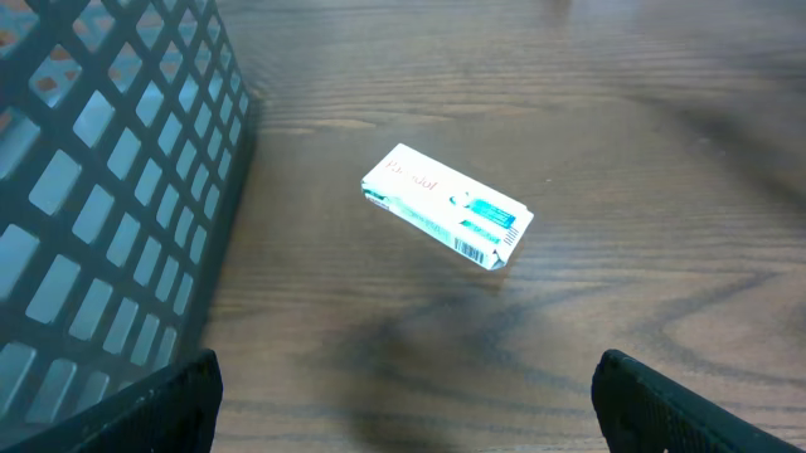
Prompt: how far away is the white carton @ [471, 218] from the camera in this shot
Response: Roughly 302mm.

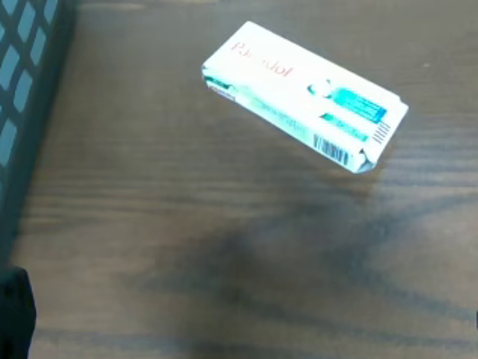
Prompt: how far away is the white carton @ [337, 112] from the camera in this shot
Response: Roughly 300mm.

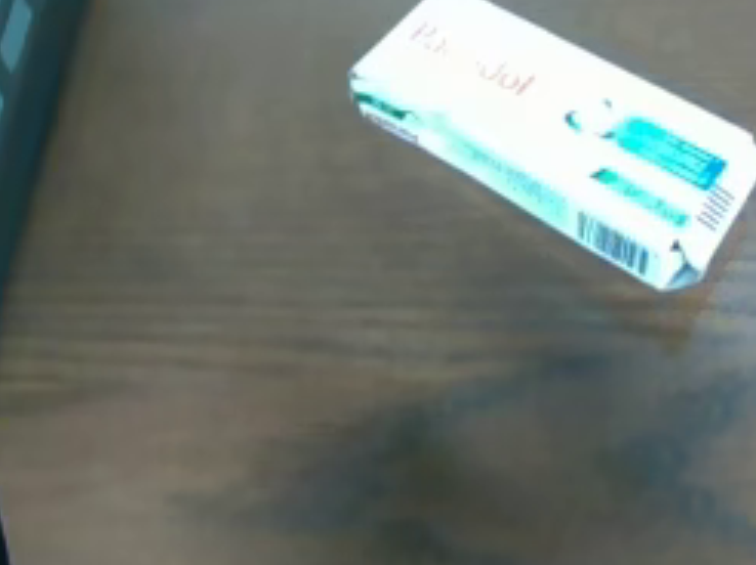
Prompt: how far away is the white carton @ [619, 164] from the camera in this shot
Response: Roughly 301mm.

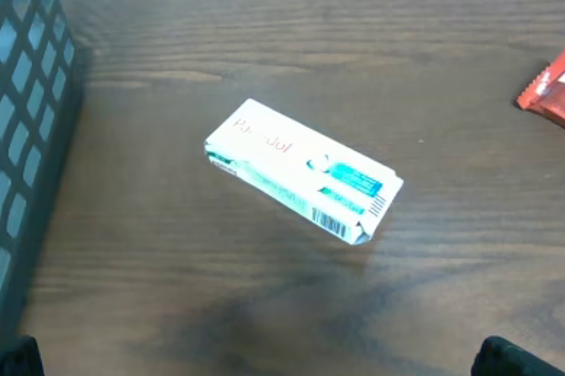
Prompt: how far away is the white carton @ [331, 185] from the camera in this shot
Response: Roughly 301mm.

